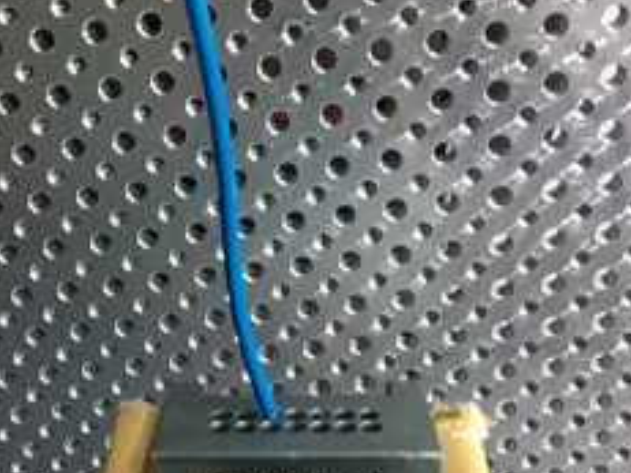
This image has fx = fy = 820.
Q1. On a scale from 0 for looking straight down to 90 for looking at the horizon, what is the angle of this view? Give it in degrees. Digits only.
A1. 24

